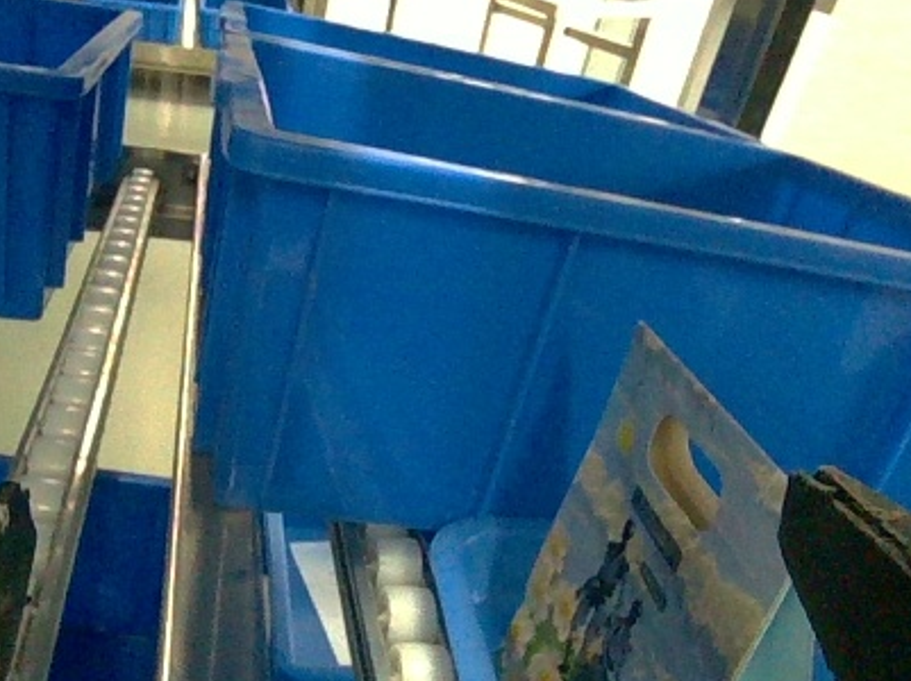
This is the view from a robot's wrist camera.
fingertips → the flower gift bag: 0.205 m
